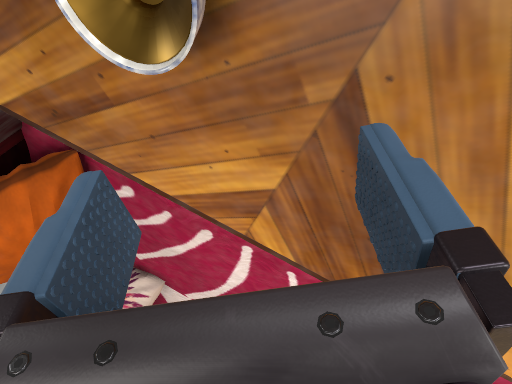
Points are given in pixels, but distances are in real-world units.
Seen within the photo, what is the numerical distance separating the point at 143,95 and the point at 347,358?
0.38 m

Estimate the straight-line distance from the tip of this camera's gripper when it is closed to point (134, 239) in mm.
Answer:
50

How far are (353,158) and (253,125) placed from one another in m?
0.11

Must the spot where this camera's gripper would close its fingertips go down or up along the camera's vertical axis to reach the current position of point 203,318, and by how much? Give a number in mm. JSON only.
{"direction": "down", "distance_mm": 28}

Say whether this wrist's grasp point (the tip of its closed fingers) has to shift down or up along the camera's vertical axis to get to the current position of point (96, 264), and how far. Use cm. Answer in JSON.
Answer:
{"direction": "down", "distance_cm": 2.7}

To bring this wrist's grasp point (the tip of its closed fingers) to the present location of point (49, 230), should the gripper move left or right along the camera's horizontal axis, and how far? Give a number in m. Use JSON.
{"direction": "left", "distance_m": 0.056}

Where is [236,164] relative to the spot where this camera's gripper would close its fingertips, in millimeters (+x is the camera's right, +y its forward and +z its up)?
(-17, 273, 31)

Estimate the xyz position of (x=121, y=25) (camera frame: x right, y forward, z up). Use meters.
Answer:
(-0.115, 0.278, 0.142)

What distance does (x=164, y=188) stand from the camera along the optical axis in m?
0.50

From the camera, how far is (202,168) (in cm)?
43.3

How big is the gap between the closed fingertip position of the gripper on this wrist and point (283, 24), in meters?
0.19

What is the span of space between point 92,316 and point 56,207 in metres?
0.84

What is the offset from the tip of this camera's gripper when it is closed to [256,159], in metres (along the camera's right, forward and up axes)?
(0.008, 0.255, 0.036)

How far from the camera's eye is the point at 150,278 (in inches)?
46.00

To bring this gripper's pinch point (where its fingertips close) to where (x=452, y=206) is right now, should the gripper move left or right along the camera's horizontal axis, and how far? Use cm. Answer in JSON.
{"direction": "right", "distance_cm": 5.7}

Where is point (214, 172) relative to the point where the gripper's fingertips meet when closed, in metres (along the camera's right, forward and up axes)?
(-0.047, 0.299, 0.023)

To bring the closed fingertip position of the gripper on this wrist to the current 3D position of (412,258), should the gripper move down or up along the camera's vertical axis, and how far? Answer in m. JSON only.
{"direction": "down", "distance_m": 0.020}

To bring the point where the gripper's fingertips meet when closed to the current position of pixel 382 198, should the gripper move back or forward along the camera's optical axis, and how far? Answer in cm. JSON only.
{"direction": "back", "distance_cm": 3.1}

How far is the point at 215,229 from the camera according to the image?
828mm

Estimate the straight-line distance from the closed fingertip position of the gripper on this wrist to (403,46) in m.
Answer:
0.20
